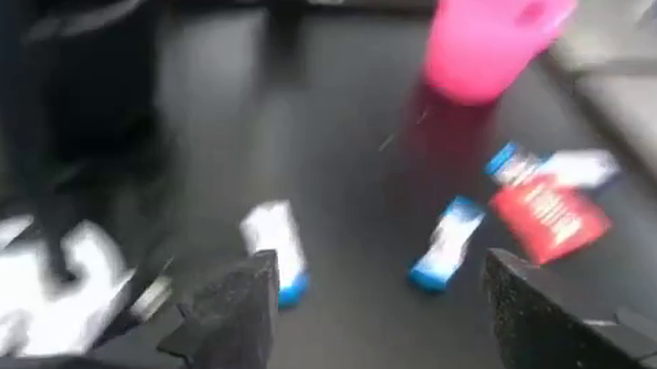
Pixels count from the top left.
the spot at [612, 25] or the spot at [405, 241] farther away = the spot at [612, 25]
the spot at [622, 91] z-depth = 230.9 centimetres
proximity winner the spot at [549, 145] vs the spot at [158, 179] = the spot at [158, 179]
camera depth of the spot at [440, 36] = 53.5 centimetres
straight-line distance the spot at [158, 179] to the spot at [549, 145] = 44.2 centimetres
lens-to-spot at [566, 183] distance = 47.9 centimetres
